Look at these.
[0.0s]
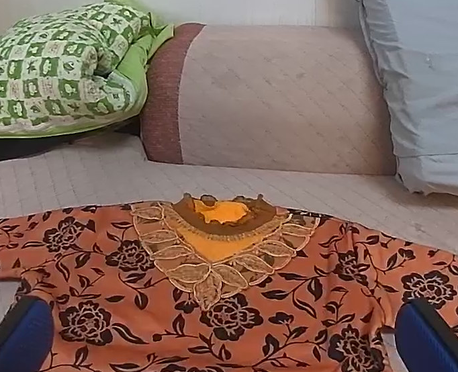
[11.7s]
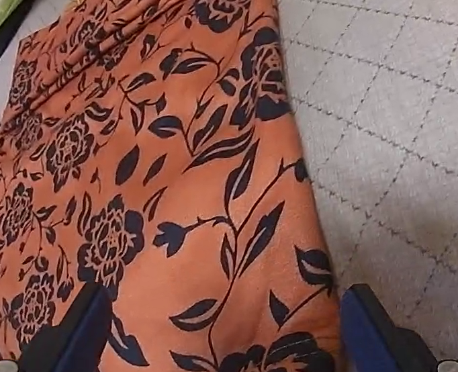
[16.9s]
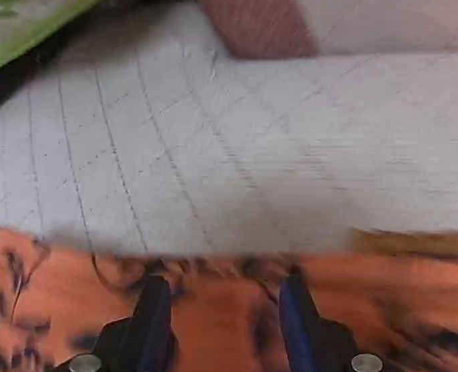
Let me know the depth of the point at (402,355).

approx. 5 inches

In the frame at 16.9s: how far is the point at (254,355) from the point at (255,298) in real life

approx. 1 inch

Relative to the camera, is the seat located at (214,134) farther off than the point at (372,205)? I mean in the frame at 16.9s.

yes

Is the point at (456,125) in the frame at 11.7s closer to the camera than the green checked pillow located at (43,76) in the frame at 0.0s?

yes

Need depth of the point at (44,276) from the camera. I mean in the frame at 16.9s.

approx. 7 inches

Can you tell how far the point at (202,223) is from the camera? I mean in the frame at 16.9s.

approx. 8 inches

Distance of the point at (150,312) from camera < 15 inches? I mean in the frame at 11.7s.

yes

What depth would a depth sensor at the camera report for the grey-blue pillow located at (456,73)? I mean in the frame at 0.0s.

approx. 24 inches

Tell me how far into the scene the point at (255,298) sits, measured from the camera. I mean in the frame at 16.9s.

approx. 6 inches

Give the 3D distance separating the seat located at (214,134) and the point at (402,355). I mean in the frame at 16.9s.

approx. 6 inches

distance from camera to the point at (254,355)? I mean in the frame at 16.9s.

approx. 6 inches

